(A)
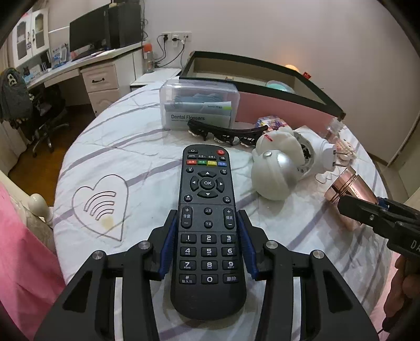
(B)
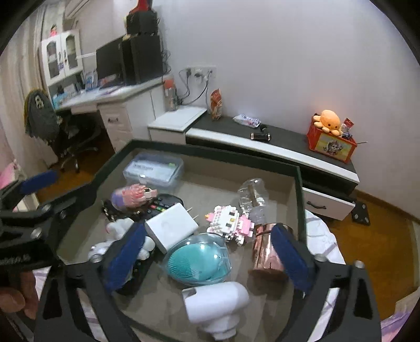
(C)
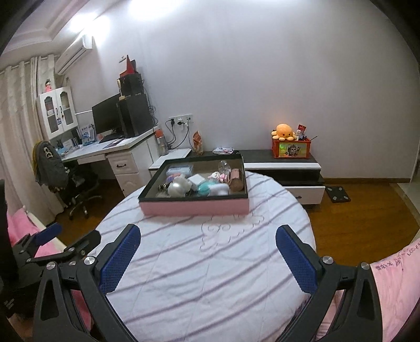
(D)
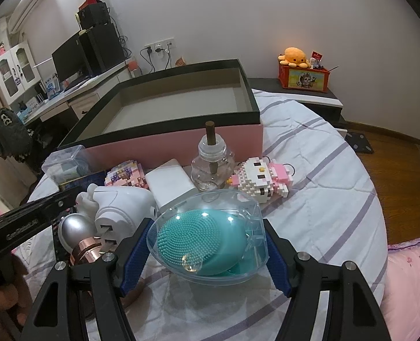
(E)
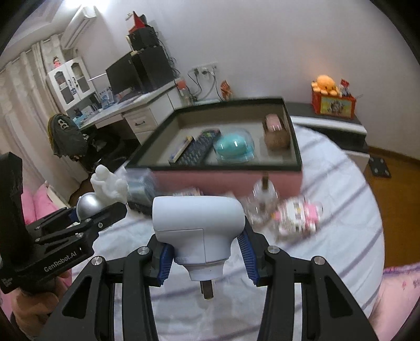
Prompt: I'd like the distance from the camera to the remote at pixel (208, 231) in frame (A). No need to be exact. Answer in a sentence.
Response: The remote at pixel (208, 231) in frame (A) lies at roughly 10 cm from the camera.

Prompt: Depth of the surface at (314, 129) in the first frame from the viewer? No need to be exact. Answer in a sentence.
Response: Looking through the camera, the surface at (314, 129) in the first frame is about 22 cm away.

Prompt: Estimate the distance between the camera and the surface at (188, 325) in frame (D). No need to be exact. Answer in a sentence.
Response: Relative to the camera, the surface at (188, 325) in frame (D) sits at a depth of 9 cm.

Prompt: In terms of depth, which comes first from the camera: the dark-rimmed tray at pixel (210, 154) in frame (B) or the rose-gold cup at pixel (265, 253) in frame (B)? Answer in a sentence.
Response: In the depth comparison of the dark-rimmed tray at pixel (210, 154) in frame (B) and the rose-gold cup at pixel (265, 253) in frame (B), the closer one is the rose-gold cup.

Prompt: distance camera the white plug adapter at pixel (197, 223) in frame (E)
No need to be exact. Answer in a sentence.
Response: Along the camera's viewing axis, the white plug adapter at pixel (197, 223) in frame (E) is 9 cm out.

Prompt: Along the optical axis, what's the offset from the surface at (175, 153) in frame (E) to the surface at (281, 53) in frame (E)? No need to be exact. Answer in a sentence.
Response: The surface at (281, 53) in frame (E) sits deeper in the scene than the surface at (175, 153) in frame (E), by 51 cm.

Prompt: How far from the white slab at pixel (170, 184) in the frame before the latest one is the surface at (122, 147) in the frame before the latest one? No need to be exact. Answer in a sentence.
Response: The surface at (122, 147) in the frame before the latest one and the white slab at pixel (170, 184) in the frame before the latest one are 8 cm apart.

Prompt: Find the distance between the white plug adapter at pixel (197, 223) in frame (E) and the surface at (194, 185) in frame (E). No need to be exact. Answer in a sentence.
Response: The straight-line distance between the white plug adapter at pixel (197, 223) in frame (E) and the surface at (194, 185) in frame (E) is 15 cm.

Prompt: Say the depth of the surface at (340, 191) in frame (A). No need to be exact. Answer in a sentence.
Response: The camera is separated from the surface at (340, 191) in frame (A) by 12 cm.

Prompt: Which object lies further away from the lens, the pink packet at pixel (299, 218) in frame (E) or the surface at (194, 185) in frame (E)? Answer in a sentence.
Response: Of the pink packet at pixel (299, 218) in frame (E) and the surface at (194, 185) in frame (E), the one with the larger depth is the surface at (194, 185) in frame (E).

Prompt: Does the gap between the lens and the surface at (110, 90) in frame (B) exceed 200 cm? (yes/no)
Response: no

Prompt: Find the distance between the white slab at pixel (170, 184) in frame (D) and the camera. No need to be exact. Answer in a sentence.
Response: In camera coordinates, the white slab at pixel (170, 184) in frame (D) has a depth of 16 cm.

